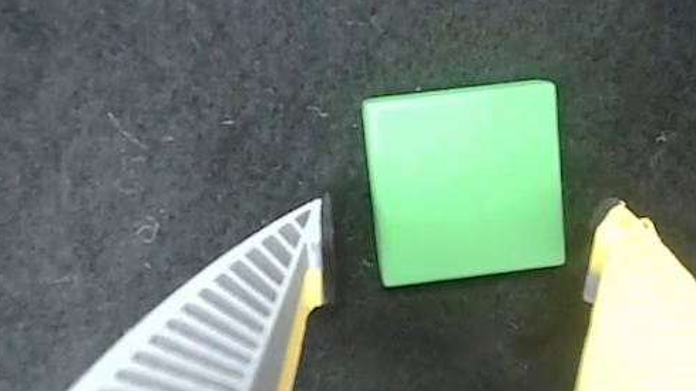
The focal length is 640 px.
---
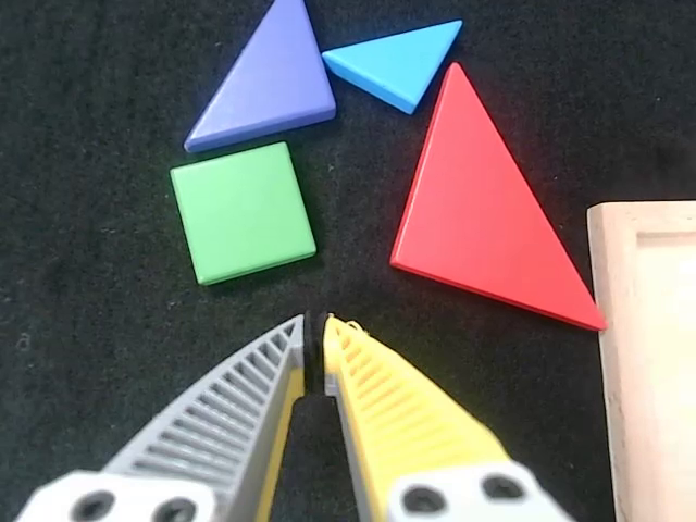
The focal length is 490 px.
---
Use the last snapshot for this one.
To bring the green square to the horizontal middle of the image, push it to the right.
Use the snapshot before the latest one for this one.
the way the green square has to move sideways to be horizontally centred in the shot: left.
